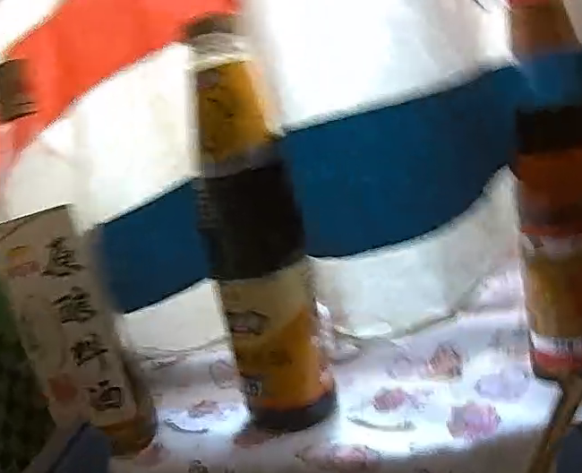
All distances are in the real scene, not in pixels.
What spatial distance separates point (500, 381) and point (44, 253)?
0.283 m

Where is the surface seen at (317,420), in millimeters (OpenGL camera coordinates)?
(15, -110, -317)

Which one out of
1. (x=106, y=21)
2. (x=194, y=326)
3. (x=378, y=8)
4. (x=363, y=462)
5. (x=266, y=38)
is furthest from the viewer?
(x=194, y=326)

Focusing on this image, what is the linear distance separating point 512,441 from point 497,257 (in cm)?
10.0

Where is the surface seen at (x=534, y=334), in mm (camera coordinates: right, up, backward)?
(143, -57, -297)

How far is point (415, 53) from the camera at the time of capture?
0.764ft

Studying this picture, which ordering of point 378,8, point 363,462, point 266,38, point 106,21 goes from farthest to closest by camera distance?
1. point 106,21
2. point 363,462
3. point 266,38
4. point 378,8

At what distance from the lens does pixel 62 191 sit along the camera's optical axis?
29.9 centimetres

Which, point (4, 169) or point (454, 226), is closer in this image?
point (454, 226)

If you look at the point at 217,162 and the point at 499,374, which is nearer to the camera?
the point at 217,162

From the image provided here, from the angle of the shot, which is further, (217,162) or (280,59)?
(217,162)

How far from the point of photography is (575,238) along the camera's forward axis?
0.872 feet

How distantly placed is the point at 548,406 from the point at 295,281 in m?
0.158

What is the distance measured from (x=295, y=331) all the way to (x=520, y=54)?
0.653 ft

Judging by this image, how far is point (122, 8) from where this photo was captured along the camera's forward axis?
0.300m

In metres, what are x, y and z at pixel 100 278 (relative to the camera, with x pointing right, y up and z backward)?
(-0.115, -0.024, -0.319)

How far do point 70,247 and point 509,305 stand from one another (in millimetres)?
291

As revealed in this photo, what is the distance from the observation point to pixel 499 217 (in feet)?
0.937

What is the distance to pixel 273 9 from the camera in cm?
23.6

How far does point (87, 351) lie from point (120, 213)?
88mm

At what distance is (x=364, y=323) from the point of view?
25.8cm

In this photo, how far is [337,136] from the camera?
239 millimetres

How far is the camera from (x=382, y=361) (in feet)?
1.204
